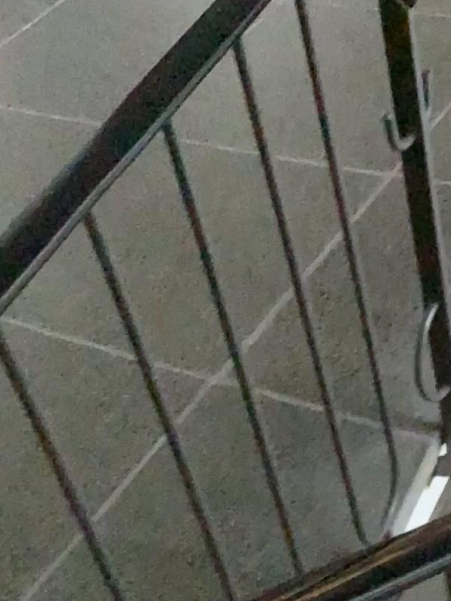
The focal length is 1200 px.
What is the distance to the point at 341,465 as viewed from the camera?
1.86 m

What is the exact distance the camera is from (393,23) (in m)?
1.56

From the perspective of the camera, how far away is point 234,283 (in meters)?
2.25

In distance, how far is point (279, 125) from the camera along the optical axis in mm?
2416

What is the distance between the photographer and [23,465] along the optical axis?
6.65ft

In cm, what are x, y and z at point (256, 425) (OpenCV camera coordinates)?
(5, 21, 196)

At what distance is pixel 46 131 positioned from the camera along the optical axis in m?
3.05

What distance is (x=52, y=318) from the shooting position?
7.19 feet

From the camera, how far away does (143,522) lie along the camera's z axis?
191cm

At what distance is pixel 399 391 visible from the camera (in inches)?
80.0
